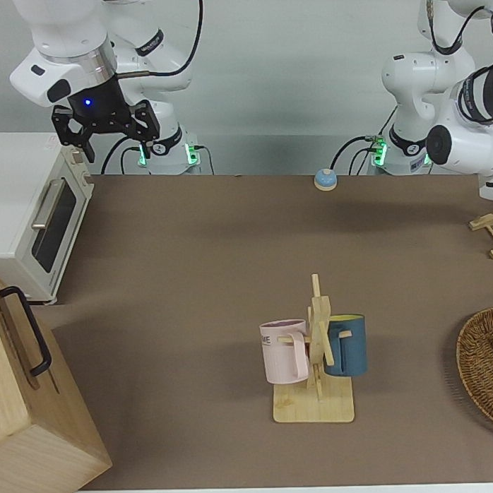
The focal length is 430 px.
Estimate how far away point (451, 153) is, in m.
0.782
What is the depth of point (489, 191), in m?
0.875
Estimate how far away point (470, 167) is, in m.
0.804
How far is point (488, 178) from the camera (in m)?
0.868
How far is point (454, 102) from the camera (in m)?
0.803
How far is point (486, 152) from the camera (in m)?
0.793
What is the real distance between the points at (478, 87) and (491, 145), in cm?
10.9
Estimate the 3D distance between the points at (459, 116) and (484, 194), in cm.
18.1
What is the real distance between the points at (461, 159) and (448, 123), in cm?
7.0
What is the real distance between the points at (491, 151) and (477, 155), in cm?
3.5
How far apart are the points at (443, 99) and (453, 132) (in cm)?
10.2
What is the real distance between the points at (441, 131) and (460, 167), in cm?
7.7
